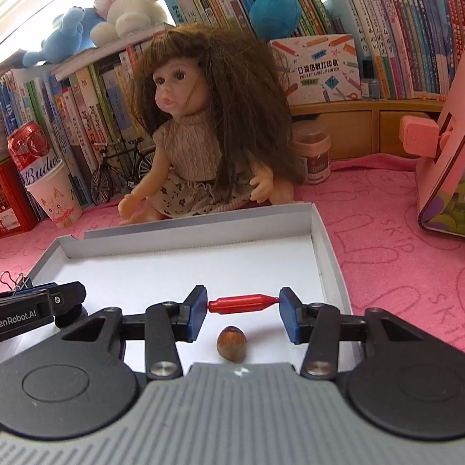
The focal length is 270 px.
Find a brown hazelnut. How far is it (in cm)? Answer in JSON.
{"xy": [231, 342], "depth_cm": 15.4}
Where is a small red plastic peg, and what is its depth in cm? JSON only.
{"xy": [242, 304], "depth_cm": 14.1}
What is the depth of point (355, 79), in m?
0.30
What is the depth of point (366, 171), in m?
0.33
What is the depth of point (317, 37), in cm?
27.3
